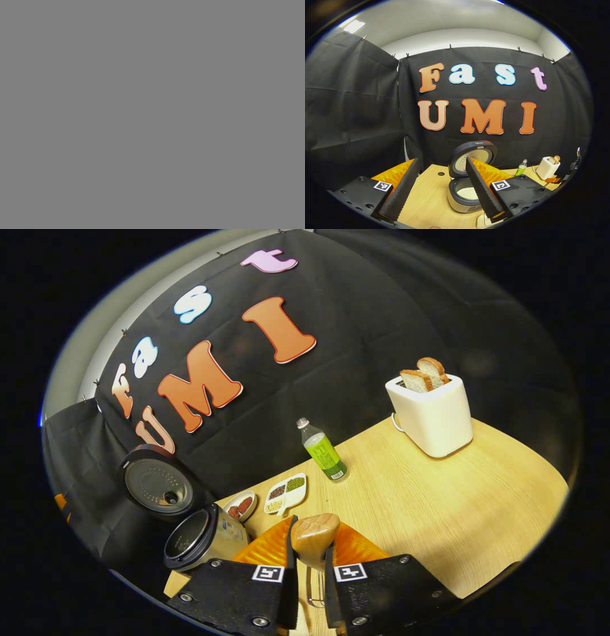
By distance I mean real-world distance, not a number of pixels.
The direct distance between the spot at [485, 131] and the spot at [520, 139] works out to 34.7 cm.
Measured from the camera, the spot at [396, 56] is 96.2 cm away.
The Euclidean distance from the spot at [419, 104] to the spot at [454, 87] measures 39.4 cm.
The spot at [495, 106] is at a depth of 78.1 cm.
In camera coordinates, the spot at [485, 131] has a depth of 80.2 cm.
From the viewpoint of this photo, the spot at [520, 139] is 73.7 cm away.
